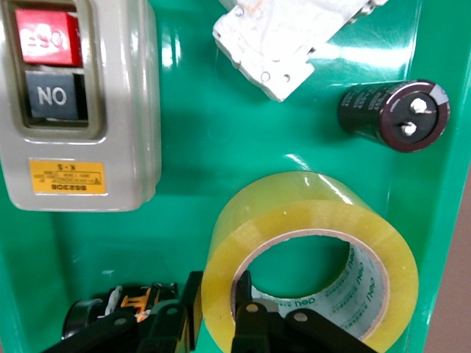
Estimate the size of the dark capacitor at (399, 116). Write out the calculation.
Physical size ≈ 5.3 cm
Edge pixels: (338, 116), (449, 116)
Size in pixels = 449 - 338 = 111 px
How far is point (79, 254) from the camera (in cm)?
18.7
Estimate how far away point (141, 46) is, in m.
0.119
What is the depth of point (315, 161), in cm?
17.3
